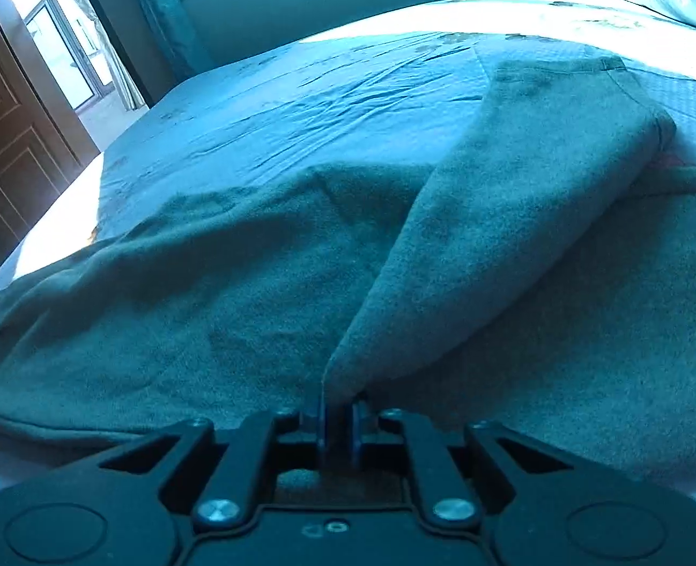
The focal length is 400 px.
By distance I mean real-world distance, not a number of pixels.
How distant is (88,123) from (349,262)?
419.4 centimetres

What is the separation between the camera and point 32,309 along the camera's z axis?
0.305m

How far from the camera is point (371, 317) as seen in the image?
0.138m

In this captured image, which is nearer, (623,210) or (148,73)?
(623,210)

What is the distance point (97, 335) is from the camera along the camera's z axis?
0.807 ft

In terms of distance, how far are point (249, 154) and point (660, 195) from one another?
37.8cm

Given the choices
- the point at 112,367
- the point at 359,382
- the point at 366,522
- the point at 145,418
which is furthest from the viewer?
the point at 112,367

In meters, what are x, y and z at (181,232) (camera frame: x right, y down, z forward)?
(-0.119, -0.037, 0.267)

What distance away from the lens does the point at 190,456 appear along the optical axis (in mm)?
73

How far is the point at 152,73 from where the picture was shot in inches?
61.59

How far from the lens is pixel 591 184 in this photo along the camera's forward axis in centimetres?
16.8

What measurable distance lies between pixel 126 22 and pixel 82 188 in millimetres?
1314

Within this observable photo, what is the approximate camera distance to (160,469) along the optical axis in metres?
0.064

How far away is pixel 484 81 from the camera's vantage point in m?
0.359

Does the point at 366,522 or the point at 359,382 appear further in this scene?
the point at 359,382

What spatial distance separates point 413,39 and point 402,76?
21.4 centimetres

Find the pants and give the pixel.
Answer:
[187, 303]

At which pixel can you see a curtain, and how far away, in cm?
[171, 2], 127.6 cm

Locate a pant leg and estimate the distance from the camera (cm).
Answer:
(498, 239), 15.9 cm

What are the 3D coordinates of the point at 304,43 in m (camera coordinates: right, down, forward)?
(-0.115, -0.661, 0.956)
